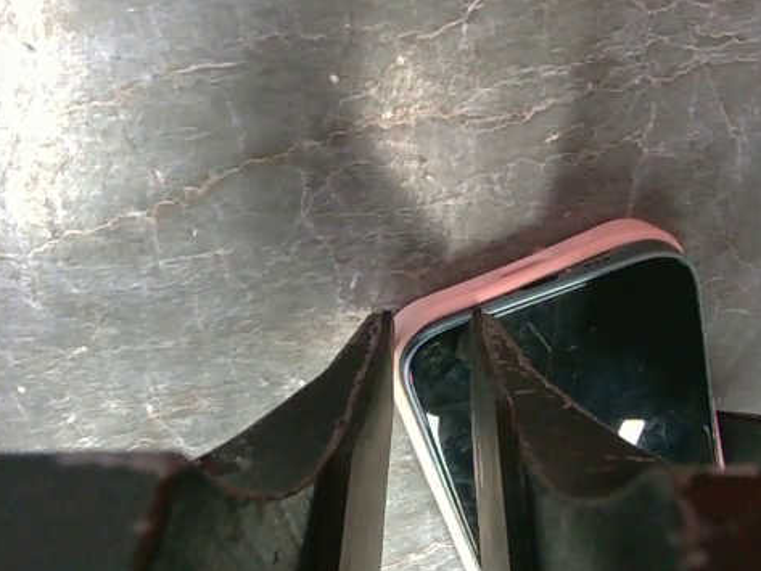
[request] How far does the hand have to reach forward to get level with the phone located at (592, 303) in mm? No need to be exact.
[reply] Approximately 9 mm.
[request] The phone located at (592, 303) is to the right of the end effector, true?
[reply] Yes
